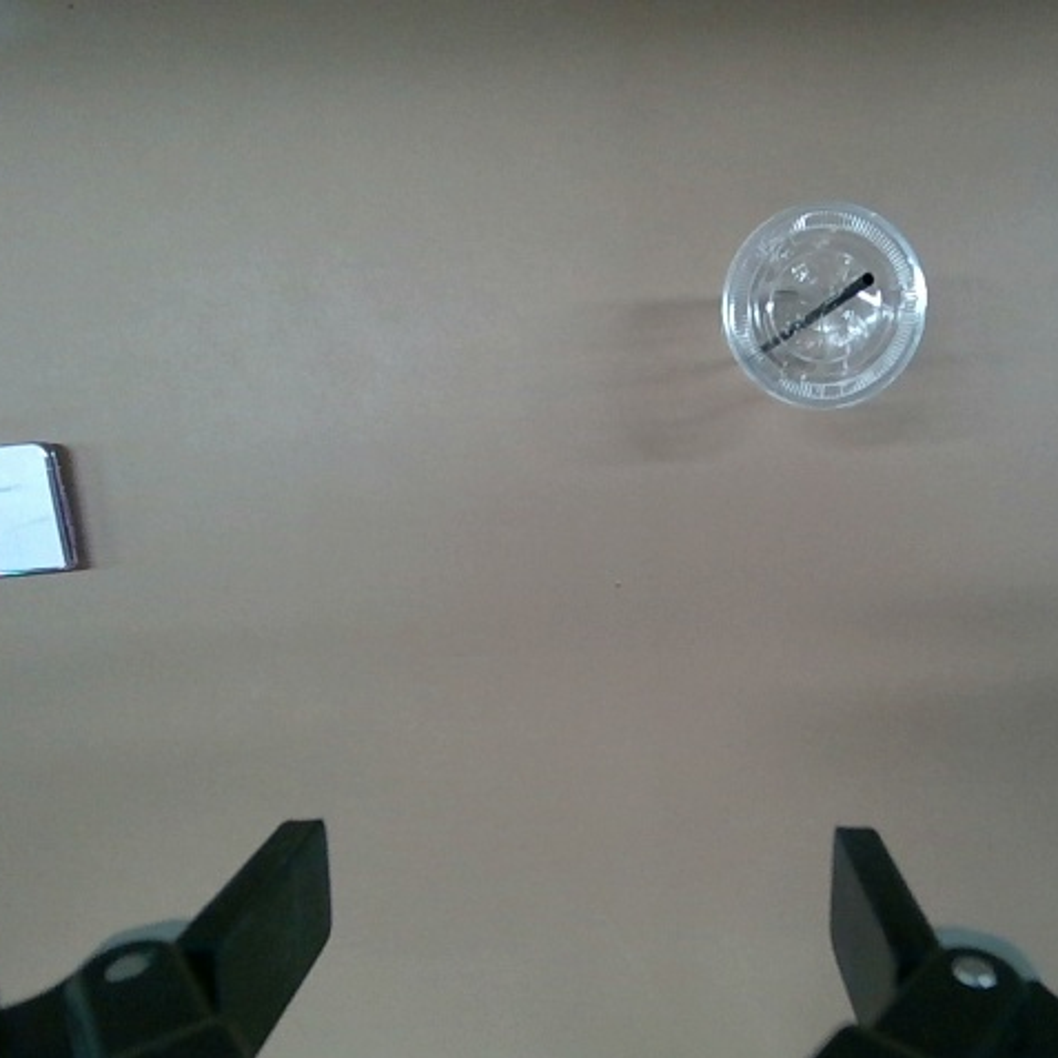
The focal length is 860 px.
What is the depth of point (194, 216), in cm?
55.6
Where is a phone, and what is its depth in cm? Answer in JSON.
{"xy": [12, 513], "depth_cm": 57.1}
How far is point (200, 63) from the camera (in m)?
0.544
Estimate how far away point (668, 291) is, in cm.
55.0
